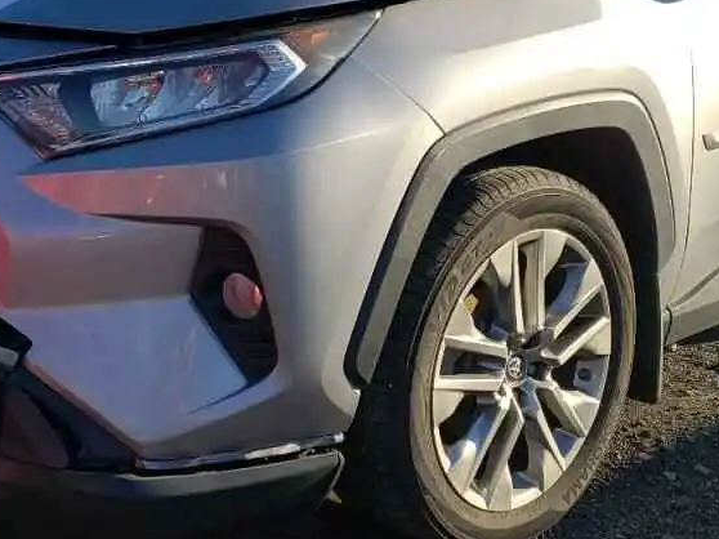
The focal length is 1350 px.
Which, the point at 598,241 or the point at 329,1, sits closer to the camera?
the point at 329,1

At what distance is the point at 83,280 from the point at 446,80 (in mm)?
823

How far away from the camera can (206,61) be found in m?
2.45

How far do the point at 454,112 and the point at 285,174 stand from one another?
0.43 meters

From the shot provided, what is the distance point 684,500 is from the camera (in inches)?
134

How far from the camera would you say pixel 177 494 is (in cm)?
245

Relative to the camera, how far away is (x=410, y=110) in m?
2.60

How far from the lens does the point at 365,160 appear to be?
2523 mm

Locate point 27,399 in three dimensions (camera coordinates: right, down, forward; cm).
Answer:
(-59, 23, 239)

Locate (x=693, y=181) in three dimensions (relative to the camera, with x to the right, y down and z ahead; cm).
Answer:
(82, -22, 332)

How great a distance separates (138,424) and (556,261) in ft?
3.52

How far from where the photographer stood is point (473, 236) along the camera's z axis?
277 cm

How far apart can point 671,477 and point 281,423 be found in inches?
55.8

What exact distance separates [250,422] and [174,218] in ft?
1.35

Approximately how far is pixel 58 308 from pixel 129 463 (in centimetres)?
31

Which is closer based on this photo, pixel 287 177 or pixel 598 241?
pixel 287 177

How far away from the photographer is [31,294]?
237 cm

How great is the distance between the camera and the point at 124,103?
242 centimetres

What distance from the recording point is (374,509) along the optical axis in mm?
2843

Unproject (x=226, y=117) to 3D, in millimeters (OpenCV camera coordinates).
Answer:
(-239, -271, 2430)
